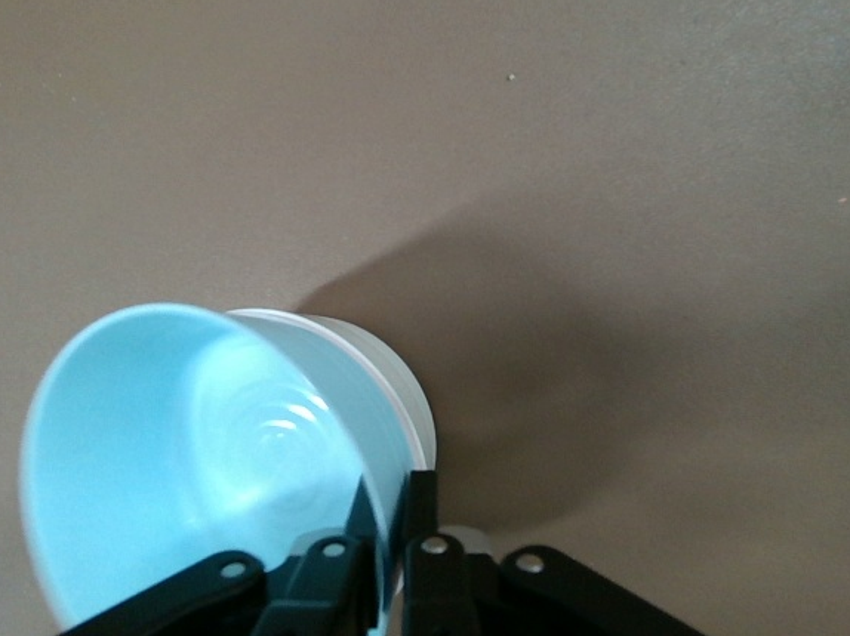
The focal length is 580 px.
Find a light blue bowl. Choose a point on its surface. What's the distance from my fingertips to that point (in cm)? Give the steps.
Where the fingertips would meet: at (398, 503), depth: about 16.4 cm
Light blue bowl: at (193, 432), depth: about 17.9 cm
Ahead = object depth - fingertip depth = 17.9 - 16.4 = 1.5 cm
Right of the fingertips: about -6.5 cm
Down from the fingertips: about -1.7 cm
Distance = sqrt(ahead^2 + right^2 + down^2) = sqrt(1.5^2 + (-6.5)^2 + (-1.7)^2) = 6.9 cm
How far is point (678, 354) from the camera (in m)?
0.190
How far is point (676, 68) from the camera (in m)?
0.181
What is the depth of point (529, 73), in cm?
19.4
